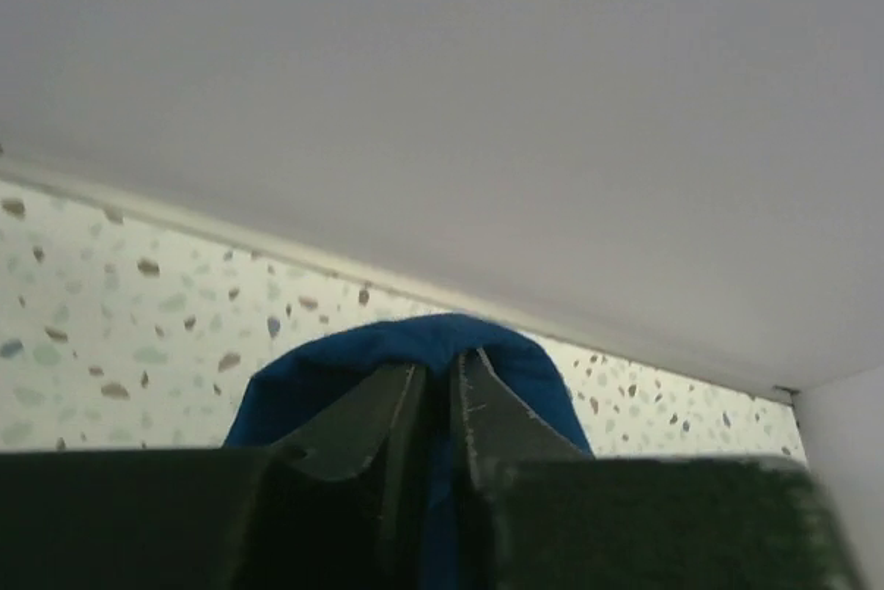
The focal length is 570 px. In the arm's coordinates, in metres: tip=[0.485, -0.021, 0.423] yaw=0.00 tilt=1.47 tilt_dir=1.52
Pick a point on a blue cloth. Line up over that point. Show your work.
Blue cloth: at (414, 352)
Going straight down, the gripper lands at: (207, 543)
Gap right in the image ≈ -0.016 m (as if seen from straight overhead; perspective puts the point's pixel right of the landing spot)
Gap up in the image ≈ -0.016 m (as if seen from straight overhead; perspective puts the point's pixel above the landing spot)
Image right, in the arm's axes = (cos(yaw), sin(yaw)) = (cos(0.00), sin(0.00)) = (1.000, 0.000)
Image up, in the arm's axes = (-sin(yaw), cos(yaw)) = (0.000, 1.000)
Move = gap right × image right + gap up × image up = -0.016 × (1.000, 0.000) + (-0.016) × (0.000, 1.000) = (-0.016, -0.016) m
Target = tip + move = (0.485, -0.021) + (-0.016, -0.016) = (0.469, -0.037) m
Distance to move = √((-0.016)² + (-0.016)²) = 0.023 m
Lined up already (within 0.02 m)? 0.023 ≥ 0.02, so no
